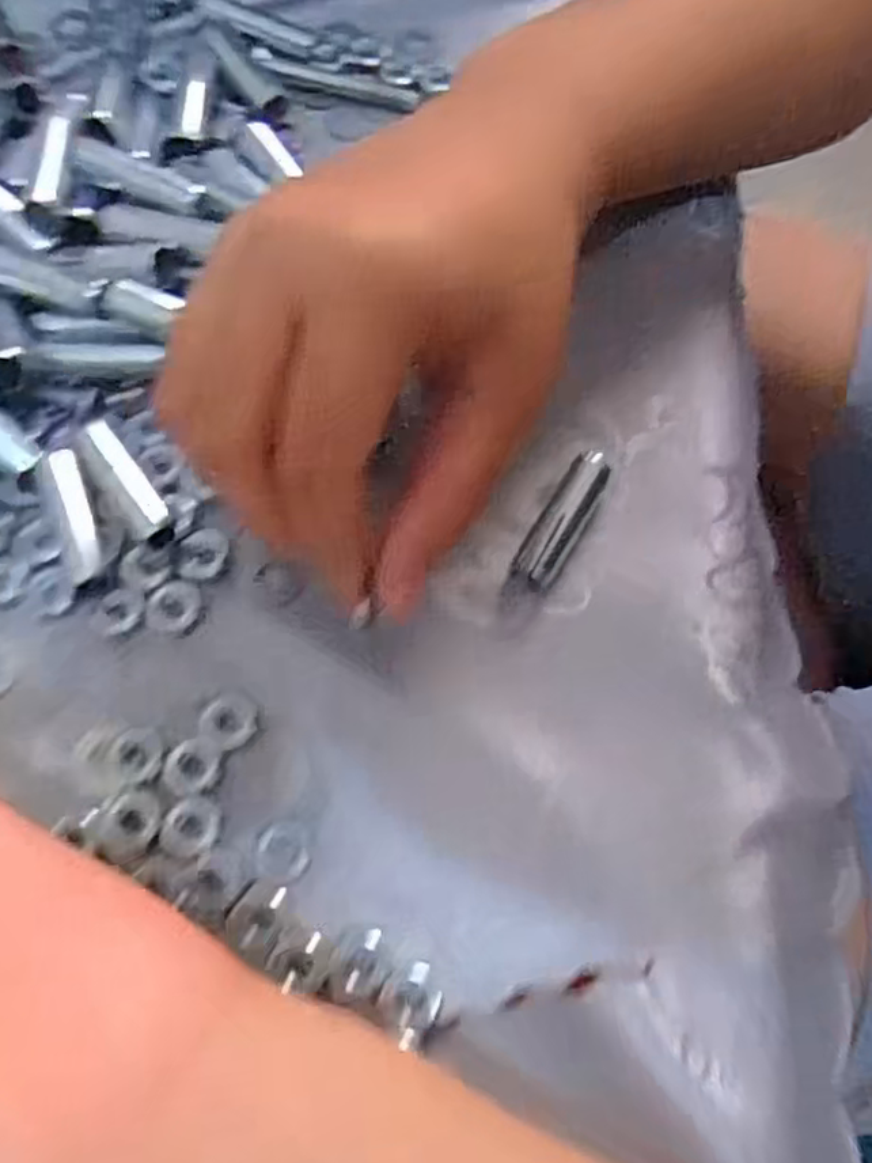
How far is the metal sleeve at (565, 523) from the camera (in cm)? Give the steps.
Endpoints: (602, 452), (524, 590)
True size: about 4.3 cm
Size in the image = sqrt((602 - 524)^2 + (590 - 452)^2) = 159 px
Focal length: about 880 px
Depth = focal length * true size / size in the image = 880 * 4.3 / 159 = 23.8 cm
